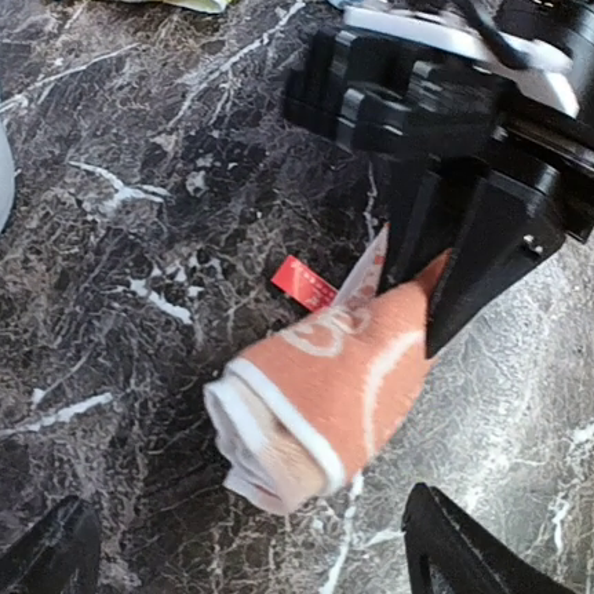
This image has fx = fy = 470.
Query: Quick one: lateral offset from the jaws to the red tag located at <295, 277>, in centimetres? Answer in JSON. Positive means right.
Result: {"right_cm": 2.3}
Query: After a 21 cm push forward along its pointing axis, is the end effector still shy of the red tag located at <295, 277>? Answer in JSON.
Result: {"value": false}
